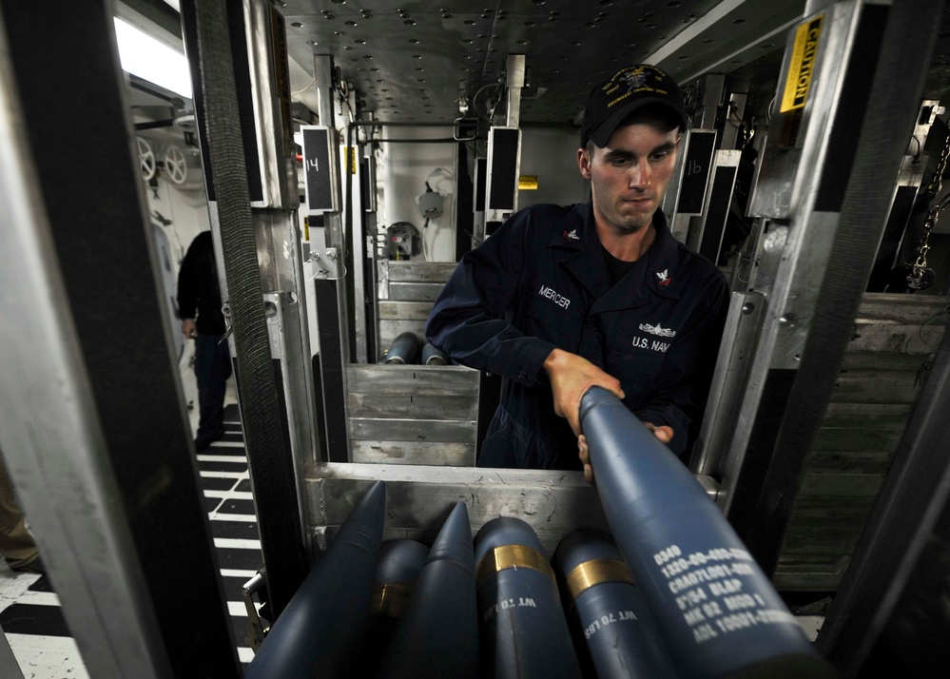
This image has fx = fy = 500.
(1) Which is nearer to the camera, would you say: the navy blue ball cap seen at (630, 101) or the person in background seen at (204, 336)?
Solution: the navy blue ball cap
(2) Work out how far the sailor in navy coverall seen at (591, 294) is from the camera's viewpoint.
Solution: 1.23m
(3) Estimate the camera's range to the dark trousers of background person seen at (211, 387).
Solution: 3.28m
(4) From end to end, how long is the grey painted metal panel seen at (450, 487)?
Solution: 0.79m
